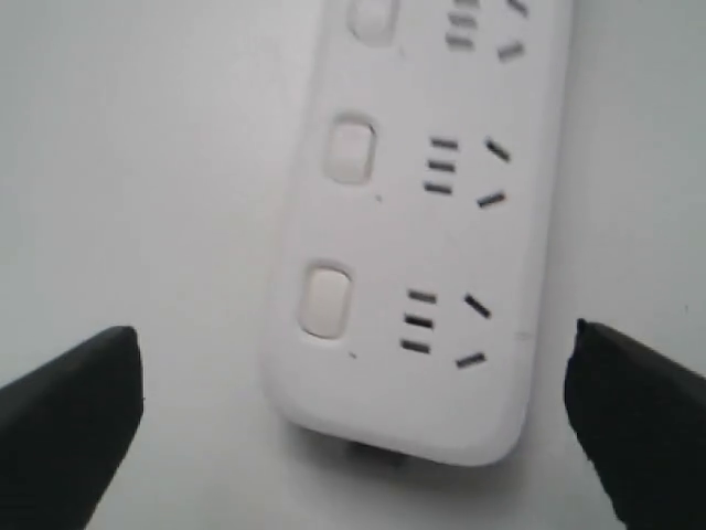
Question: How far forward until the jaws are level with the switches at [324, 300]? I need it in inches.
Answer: 1.3

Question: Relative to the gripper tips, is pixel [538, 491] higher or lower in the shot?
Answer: lower

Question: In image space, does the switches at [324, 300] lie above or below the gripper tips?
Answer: above

